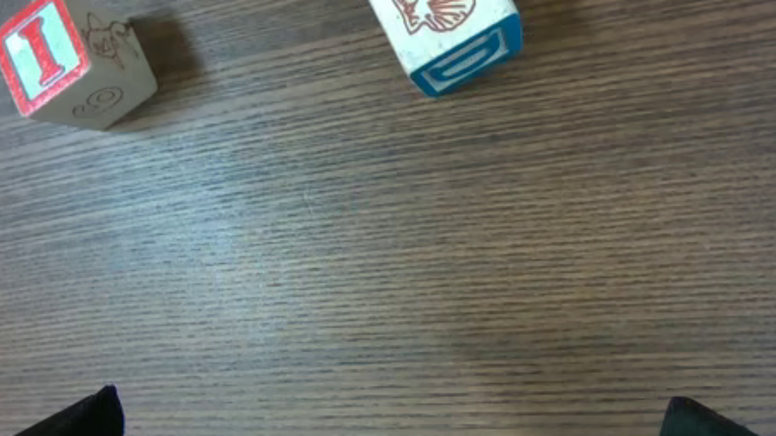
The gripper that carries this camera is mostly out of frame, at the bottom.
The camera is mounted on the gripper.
The off-center distance of the cube @ <66, 48> from the gripper centerline is 4 inches left.
Looking down the gripper's axis, the fingertips are behind the cube @ <66, 48> by 4 inches.
The gripper, to aim squarely at the cube @ <66, 48>, must move in the image up.
